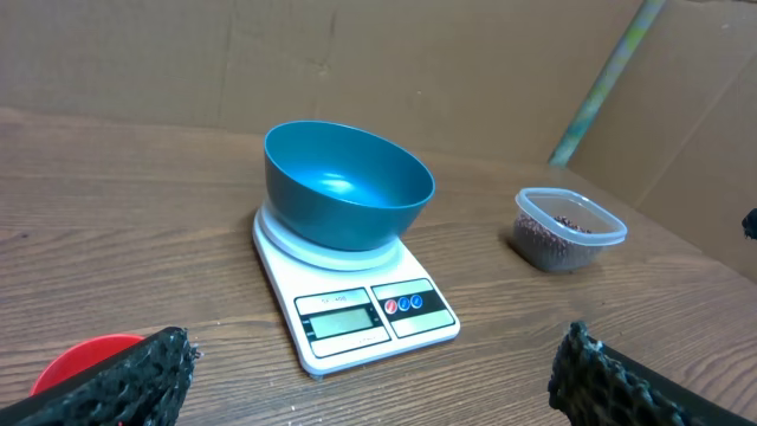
estimated depth of the round blue bowl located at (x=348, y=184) - 44.6 cm.
distance, fingertips to the display - 22.0 cm.
fingertip-to-scale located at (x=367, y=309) lateral offset - Left: 1.0 cm.
the round blue bowl side relative to gripper (left/right) - Left.
